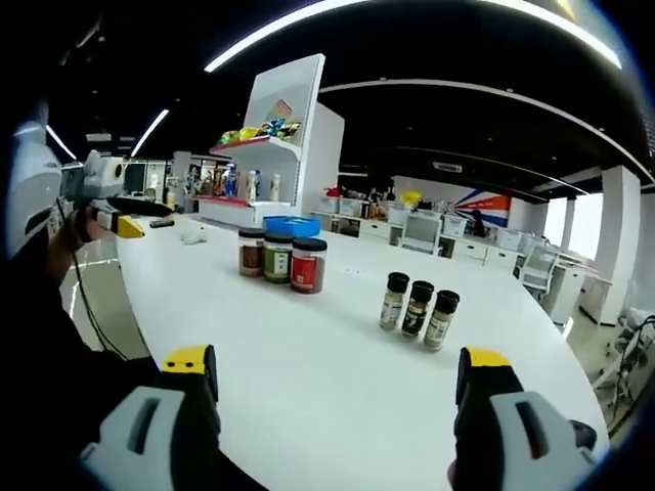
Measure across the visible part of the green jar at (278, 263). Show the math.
Physical span ~ 12.3 cm
Opposite edges: (278, 234), (278, 282)
Apparent span = 282 - 234 = 48 px
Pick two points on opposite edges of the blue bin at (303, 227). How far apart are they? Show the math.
Physical span ~ 31.8 cm
Opposite edges: (264, 223), (320, 229)
Apparent span = sqrt((320 - 264)**2 + (229 - 223)**2) = 56 px
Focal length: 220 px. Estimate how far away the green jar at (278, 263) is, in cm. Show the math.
Distance from the camera = focal length * physical span / apparent span = 220 * 12.3 / 48 = 56.4 cm
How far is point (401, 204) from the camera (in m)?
2.430
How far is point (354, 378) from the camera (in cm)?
26.0
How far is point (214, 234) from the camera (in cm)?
97.7
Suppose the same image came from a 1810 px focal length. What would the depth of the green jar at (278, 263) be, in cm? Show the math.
Distance from the camera = focal length * physical span / apparent span = 1810 * 12.3 / 48 = 463.8 cm
